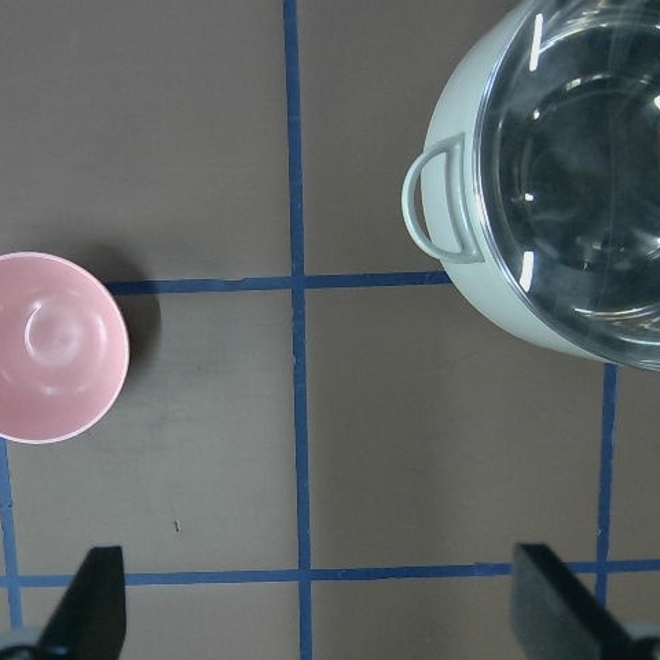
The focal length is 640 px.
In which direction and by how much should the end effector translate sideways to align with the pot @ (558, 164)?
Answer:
Right by 174 mm
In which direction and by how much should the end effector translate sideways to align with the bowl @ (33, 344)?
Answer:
Left by 190 mm
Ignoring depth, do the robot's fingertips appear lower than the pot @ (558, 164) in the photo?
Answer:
Yes
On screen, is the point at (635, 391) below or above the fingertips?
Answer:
Above
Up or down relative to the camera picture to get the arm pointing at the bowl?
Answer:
Up
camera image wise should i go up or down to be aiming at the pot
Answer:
Up
